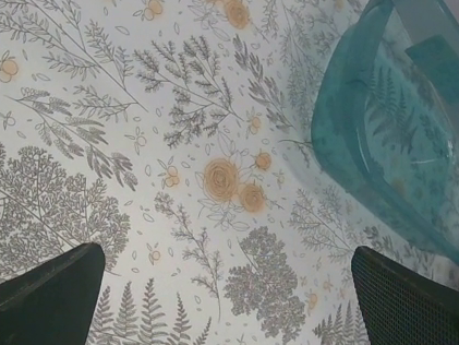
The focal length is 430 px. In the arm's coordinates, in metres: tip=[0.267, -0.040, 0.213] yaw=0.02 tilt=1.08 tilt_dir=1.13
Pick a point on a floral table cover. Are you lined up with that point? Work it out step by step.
Floral table cover: at (111, 92)
Spot straight below the gripper: (51, 236)
Gap right in the image ≈ 0.042 m
Gap up in the image ≈ 0.111 m
Image right, in the arm's axes = (cos(yaw), sin(yaw)) = (cos(0.02), sin(0.02)) = (1.000, 0.020)
Image up, in the arm's axes = (-sin(yaw), cos(yaw)) = (-0.020, 1.000)
Move = gap right * image right + gap up * image up = 0.042 * (1.000, 0.020) + 0.111 * (-0.020, 1.000) = (0.040, 0.112) m
Target = tip + move = (0.267, -0.040) + (0.040, 0.112) = (0.307, 0.072) m
Distance to move = sqrt(0.040^2 + 0.112^2) = 0.119 m
Lined up (within 0.02 m)? 0.119 >= 0.02, so no
